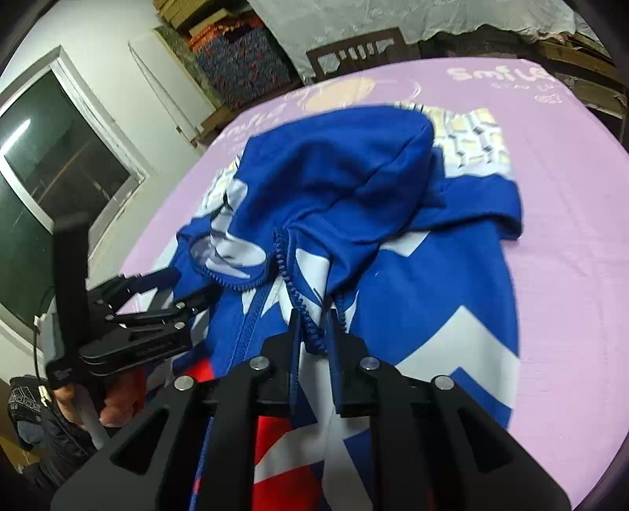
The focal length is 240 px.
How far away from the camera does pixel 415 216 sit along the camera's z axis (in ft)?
0.514

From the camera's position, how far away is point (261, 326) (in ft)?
0.514

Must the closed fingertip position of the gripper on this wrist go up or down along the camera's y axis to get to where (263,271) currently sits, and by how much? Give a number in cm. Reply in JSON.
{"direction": "up", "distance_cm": 2.6}

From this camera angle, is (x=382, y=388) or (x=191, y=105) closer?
(x=382, y=388)

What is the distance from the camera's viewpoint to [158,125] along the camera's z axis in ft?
3.309

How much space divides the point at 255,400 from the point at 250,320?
0.102 meters

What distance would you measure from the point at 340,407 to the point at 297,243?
0.356 feet

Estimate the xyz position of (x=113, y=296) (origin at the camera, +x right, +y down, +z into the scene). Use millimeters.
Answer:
(-180, 36, 162)

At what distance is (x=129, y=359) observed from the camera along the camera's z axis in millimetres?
108

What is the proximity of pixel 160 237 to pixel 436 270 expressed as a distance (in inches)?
16.49

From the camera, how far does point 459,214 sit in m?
0.136

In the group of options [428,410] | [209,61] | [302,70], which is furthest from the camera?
[209,61]

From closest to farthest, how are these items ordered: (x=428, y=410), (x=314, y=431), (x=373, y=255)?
(x=428, y=410) → (x=314, y=431) → (x=373, y=255)

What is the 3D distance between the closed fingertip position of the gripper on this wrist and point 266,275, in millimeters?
62

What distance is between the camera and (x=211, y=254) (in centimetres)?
19.8

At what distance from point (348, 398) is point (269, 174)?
0.149 m

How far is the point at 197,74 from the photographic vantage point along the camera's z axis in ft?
3.573

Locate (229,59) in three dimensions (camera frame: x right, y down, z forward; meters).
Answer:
(-0.492, -1.178, 1.015)

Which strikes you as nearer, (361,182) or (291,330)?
(291,330)

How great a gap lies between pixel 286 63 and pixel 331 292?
138.4cm

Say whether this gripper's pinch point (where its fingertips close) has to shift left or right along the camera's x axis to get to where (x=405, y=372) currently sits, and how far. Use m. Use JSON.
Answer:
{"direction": "right", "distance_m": 0.045}

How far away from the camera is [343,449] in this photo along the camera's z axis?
0.283ft

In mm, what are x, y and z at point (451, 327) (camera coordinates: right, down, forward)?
(74, 37, 110)

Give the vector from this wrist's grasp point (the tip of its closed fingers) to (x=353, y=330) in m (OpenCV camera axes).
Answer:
(0.023, 0.006, 0.007)

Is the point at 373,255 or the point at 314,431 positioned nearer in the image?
the point at 314,431

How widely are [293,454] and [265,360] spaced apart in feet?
0.223

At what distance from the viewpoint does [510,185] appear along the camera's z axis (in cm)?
12.7
